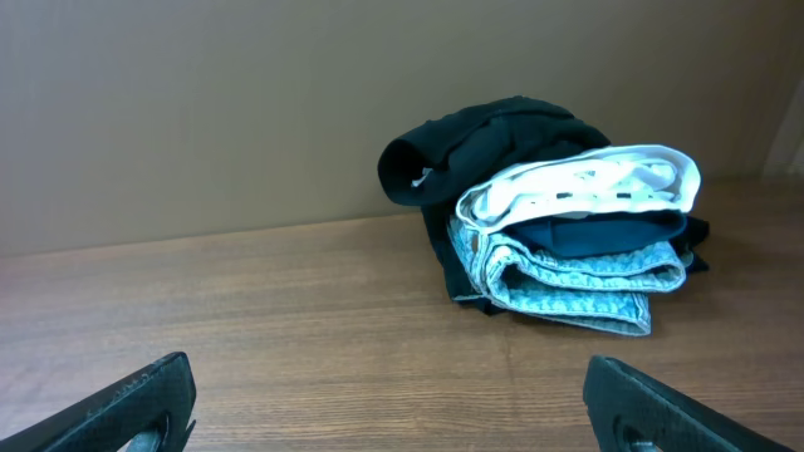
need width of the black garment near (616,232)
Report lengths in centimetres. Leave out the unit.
3.6
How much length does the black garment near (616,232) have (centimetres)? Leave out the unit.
14.4
